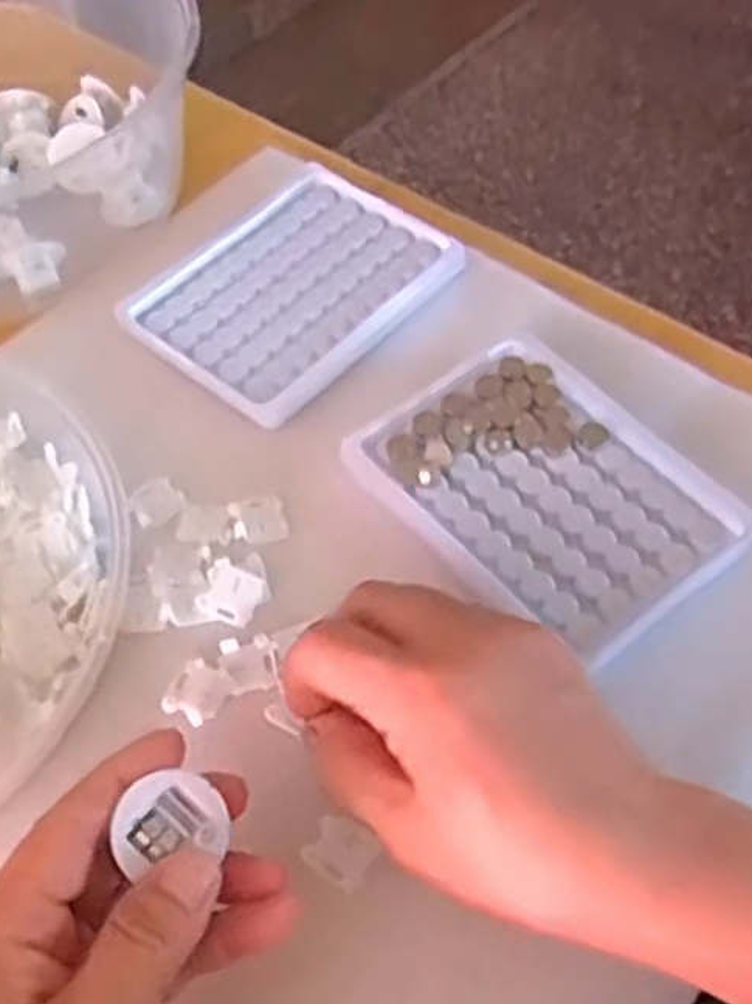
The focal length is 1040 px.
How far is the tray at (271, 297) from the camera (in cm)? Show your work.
Opposite edges: (188, 376), (390, 203)
Actual span ≈ 11.8 cm
Span in the image = √((390 - 188)² + (376 - 203)²) = 266 px
Depth = focal length · actual span / span in the image = 1040 · 11.8 / 266 = 46.1 cm
